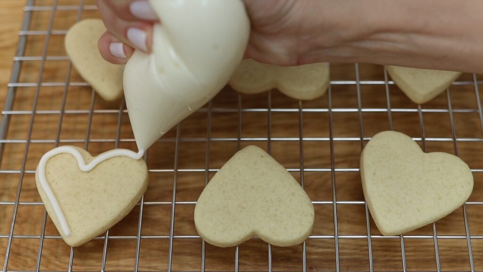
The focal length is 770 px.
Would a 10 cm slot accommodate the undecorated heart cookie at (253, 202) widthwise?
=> yes
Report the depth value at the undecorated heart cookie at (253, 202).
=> approx. 43.4 cm
